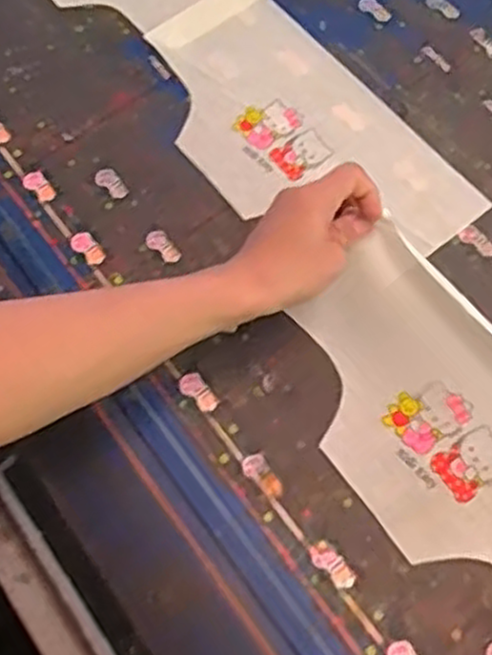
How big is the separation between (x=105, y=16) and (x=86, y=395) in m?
0.40

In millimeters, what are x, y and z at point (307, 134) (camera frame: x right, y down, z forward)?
(53, -168, 641)

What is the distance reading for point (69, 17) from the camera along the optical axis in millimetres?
682

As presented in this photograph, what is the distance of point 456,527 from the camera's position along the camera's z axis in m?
0.53

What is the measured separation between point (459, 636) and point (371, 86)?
0.44 metres

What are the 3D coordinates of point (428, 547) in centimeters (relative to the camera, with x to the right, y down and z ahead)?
(12.2, 14.7, 52.9)

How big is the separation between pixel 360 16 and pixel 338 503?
44.5 cm

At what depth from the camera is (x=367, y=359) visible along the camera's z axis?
0.56 meters

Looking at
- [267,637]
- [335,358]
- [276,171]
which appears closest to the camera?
[267,637]

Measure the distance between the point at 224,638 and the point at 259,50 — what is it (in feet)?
1.59

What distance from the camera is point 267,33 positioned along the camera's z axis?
26.50 inches

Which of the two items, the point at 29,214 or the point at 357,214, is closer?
the point at 357,214

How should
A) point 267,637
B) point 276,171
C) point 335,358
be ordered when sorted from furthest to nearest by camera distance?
point 276,171 → point 335,358 → point 267,637

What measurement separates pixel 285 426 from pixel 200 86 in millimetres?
311

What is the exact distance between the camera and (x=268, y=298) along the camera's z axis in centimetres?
49.6

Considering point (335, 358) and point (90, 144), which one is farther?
point (90, 144)

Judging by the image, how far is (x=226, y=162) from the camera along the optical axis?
24.67 inches

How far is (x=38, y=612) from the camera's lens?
52.7 centimetres

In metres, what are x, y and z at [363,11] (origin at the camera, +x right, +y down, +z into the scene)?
(0.111, -0.300, 0.693)

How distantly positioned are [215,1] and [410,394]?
40.9 centimetres

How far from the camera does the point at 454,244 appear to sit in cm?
61.0

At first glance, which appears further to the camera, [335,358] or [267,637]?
[335,358]

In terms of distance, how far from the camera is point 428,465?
54.1 cm
